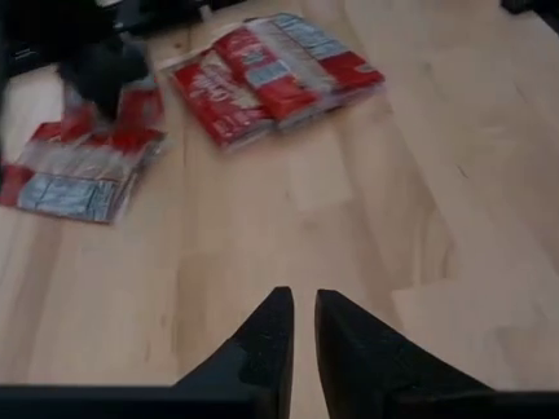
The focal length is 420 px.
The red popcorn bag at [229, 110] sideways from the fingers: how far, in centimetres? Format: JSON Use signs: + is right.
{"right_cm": -4.9}
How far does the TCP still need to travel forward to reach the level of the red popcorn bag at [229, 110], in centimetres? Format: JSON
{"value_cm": 29.7}
